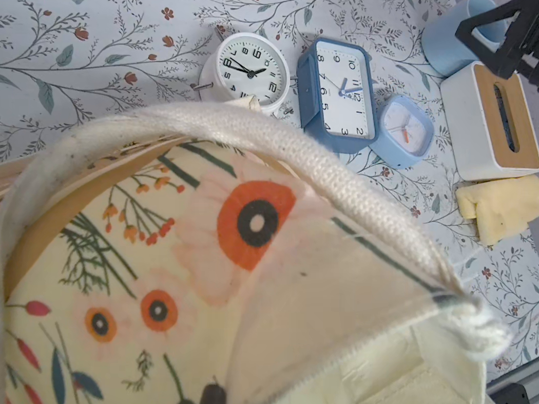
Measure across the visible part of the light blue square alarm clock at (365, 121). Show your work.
Actual size ≈ 22.3 cm
Edge pixels: (302, 56), (408, 166)
Size in pixels = √((408 - 302)² + (166 - 56)²) = 153 px
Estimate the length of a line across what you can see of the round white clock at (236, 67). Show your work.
Actual size ≈ 10.3 cm
Edge pixels: (207, 61), (288, 80)
Size in pixels = √((288 - 207)² + (80 - 61)²) = 83 px
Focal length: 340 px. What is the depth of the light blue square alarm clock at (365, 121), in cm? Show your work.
Distance from the camera = focal length · actual size / size in pixels = 340 · 22.3 / 153 = 49.6 cm
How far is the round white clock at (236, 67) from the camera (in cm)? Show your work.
Distance from the camera = focal length · actual size / size in pixels = 340 · 10.3 / 83 = 42.2 cm
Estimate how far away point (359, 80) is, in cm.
49.6
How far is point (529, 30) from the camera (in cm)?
28.7
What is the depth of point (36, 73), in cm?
37.9
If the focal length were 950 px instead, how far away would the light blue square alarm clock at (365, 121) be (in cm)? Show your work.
Distance from the camera = focal length · actual size / size in pixels = 950 · 22.3 / 153 = 138.5 cm
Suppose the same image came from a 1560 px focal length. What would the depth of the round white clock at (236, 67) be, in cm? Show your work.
Distance from the camera = focal length · actual size / size in pixels = 1560 · 10.3 / 83 = 193.6 cm
